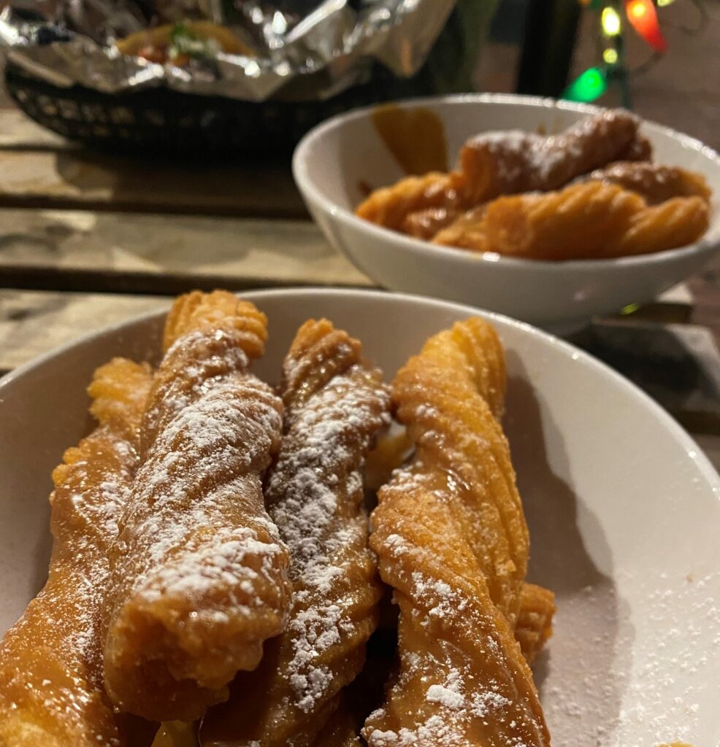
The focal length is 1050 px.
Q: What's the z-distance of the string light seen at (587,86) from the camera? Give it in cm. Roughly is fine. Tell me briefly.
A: Roughly 86 cm.
